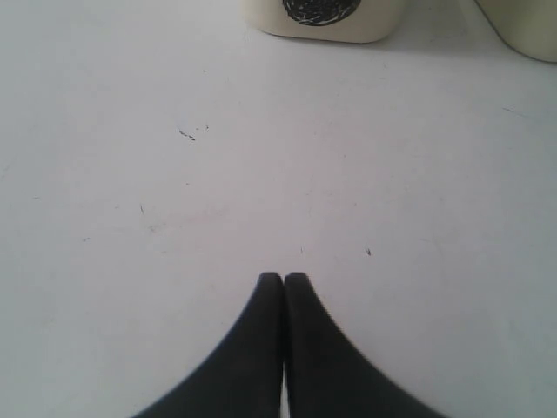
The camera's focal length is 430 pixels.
What's the z-distance of the spot at pixel (176, 384) from the camera? 194 millimetres
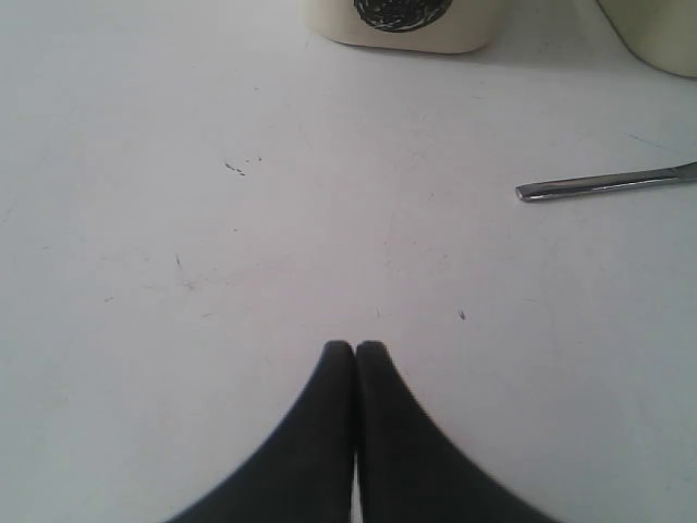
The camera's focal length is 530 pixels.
What's the z-distance of the circle tub at (403, 23) from the camera? 381 millimetres
